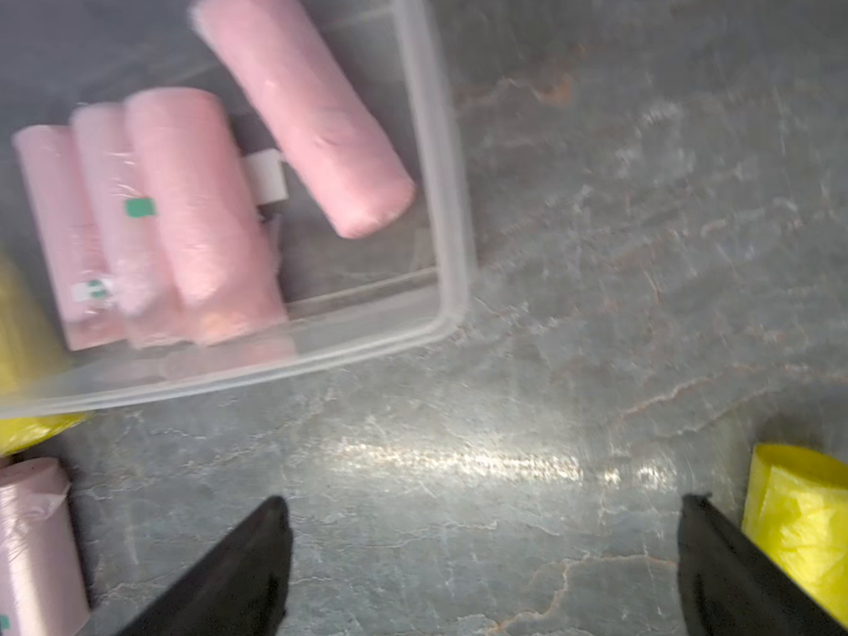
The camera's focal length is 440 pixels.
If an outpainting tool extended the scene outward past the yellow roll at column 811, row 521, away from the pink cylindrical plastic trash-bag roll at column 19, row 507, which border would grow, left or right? right
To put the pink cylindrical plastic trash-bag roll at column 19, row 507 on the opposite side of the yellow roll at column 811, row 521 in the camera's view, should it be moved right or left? right
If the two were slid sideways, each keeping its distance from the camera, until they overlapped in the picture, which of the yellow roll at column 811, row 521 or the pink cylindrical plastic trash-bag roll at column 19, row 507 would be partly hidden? the pink cylindrical plastic trash-bag roll
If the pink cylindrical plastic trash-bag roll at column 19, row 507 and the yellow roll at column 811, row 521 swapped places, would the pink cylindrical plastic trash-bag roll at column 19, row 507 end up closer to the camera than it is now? yes
